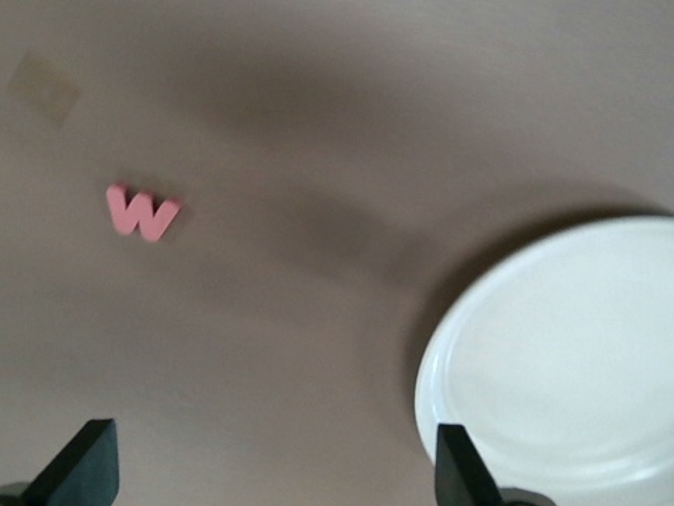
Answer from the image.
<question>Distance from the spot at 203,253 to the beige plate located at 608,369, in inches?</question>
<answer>My estimate is 9.1 inches.</answer>
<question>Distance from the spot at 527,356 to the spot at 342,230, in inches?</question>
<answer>My estimate is 4.9 inches.</answer>
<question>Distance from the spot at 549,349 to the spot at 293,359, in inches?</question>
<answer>My estimate is 5.6 inches.</answer>
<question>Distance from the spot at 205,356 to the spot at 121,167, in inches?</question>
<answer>My estimate is 4.6 inches.</answer>
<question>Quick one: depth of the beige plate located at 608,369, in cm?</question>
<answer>Around 30.4 centimeters.</answer>
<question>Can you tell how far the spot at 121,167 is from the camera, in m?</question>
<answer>Somewhere near 0.265 meters.</answer>
